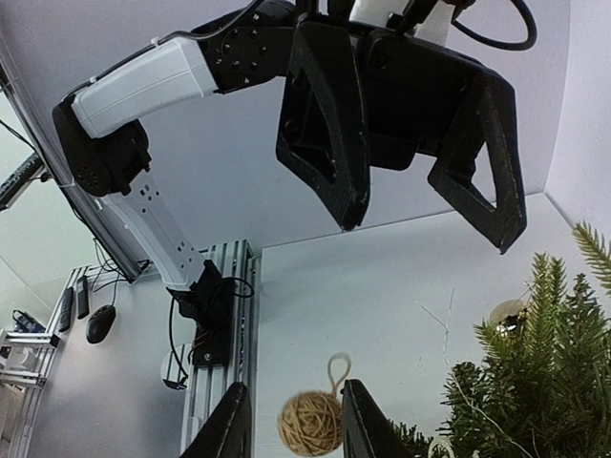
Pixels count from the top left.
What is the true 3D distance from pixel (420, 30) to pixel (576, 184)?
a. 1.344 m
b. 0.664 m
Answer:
b. 0.664 m
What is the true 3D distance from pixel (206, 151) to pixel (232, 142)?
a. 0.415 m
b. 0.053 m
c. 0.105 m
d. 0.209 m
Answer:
b. 0.053 m
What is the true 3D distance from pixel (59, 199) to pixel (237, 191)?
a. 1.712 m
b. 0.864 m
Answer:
b. 0.864 m
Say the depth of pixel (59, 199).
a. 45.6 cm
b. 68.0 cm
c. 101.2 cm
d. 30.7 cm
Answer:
c. 101.2 cm
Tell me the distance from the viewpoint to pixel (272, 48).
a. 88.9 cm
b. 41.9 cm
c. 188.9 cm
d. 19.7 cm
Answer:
d. 19.7 cm
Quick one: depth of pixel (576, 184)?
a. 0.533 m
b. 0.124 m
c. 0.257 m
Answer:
a. 0.533 m
